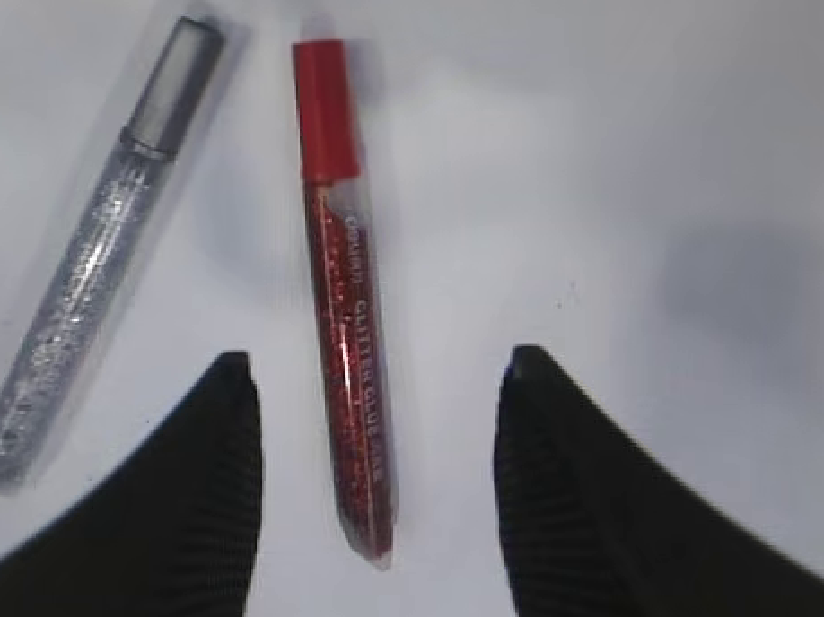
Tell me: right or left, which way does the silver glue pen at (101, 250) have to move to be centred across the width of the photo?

right

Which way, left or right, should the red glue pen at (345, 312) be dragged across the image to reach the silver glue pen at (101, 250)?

left

